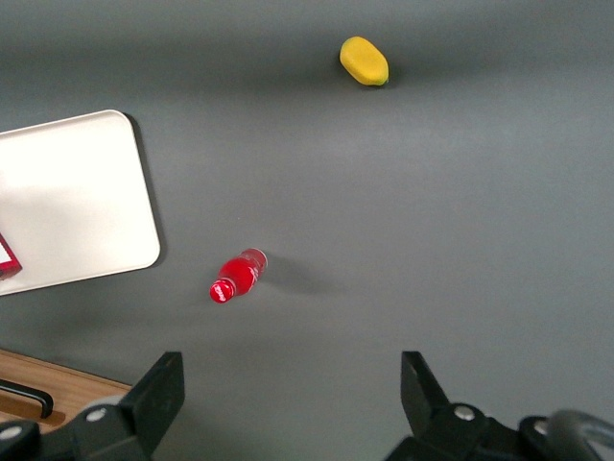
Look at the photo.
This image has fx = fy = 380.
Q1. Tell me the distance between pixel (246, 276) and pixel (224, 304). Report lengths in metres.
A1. Measured point to point, pixel (246, 276) and pixel (224, 304) are 0.159 m apart.

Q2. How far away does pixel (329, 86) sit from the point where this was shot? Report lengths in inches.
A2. From where the picture was taken, pixel (329, 86) is about 23.0 in away.

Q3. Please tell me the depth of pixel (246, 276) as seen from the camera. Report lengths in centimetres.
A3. The z-distance from the camera to pixel (246, 276) is 50.5 cm.

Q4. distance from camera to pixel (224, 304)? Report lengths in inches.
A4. Seen from the camera, pixel (224, 304) lies at a depth of 25.1 in.

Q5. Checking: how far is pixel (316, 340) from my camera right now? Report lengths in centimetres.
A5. Pixel (316, 340) lies at roughly 63.7 cm from the camera.

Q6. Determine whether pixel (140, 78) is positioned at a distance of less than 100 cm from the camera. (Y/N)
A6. Y

